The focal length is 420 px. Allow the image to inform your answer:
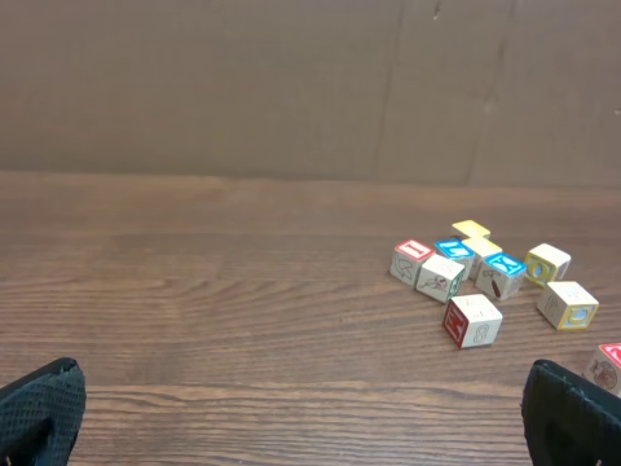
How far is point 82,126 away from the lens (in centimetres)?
58.4

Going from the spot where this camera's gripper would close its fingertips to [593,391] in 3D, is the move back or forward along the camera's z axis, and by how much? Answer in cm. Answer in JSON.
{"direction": "back", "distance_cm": 1.9}

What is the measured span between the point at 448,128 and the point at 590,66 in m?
0.203

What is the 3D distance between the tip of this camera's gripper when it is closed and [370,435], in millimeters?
203

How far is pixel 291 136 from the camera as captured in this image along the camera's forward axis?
1.978 feet

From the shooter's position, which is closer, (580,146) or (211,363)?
(211,363)

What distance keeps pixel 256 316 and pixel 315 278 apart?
7.8cm

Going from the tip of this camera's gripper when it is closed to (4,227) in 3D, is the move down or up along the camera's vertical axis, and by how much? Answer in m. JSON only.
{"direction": "up", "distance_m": 0.040}

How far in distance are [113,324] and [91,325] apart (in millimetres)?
17

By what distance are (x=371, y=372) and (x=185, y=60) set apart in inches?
17.94

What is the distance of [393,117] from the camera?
59.7 cm

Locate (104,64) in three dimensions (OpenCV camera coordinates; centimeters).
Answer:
(-27.3, -22.3, 54.5)

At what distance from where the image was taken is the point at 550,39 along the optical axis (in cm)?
56.1

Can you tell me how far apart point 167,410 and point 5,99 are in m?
0.531

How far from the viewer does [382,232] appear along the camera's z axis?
1.644 feet

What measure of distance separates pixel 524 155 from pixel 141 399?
611 millimetres

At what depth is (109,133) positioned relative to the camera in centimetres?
59.0

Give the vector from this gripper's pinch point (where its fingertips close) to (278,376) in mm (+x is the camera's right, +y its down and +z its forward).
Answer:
(-19, 70, 209)

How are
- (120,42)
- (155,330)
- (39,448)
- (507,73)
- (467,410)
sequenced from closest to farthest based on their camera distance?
(39,448) < (467,410) < (155,330) < (120,42) < (507,73)

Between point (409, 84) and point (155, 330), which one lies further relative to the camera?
point (409, 84)

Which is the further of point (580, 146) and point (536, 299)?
point (580, 146)

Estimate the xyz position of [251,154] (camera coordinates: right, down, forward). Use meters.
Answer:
(-0.087, -0.114, 0.613)

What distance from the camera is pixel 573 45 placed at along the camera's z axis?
568mm

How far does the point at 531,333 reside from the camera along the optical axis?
14.37 inches

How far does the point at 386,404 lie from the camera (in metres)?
0.291

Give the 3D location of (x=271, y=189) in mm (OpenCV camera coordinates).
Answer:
(-55, -60, 583)

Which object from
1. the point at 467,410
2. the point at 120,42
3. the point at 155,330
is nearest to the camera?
the point at 467,410
